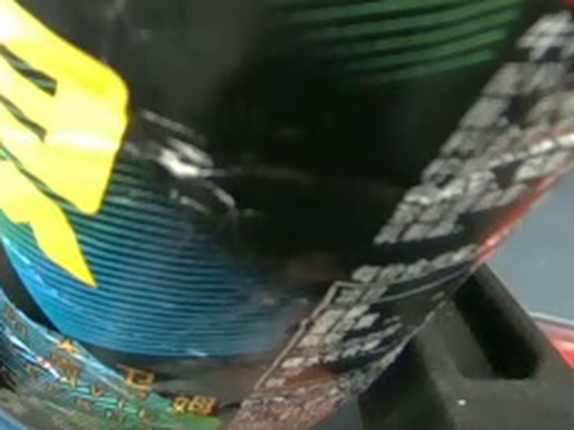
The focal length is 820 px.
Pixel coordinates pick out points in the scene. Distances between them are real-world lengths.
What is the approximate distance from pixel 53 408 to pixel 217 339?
0.026 m

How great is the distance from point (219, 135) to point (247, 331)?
0.025 metres

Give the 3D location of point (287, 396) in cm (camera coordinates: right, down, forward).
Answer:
(-0.1, 1.8, 8.5)

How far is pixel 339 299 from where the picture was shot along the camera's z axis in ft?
0.229

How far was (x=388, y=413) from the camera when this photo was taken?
0.099m

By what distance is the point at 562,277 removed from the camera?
16.56 inches

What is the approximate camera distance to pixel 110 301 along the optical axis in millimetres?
68

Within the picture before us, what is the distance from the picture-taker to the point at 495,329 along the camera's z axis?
0.099 m

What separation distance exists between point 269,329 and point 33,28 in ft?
0.114

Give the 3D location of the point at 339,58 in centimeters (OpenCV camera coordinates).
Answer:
(0.3, -0.9, 4.8)

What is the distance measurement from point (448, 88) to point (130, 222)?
2.4cm

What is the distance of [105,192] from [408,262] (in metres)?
0.025

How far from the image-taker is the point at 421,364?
0.300ft

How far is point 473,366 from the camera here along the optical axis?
3.78 inches

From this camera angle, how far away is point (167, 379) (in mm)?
78

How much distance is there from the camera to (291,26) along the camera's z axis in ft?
0.151

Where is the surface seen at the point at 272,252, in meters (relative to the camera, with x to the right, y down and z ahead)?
(-0.001, 0.003, 0.063)
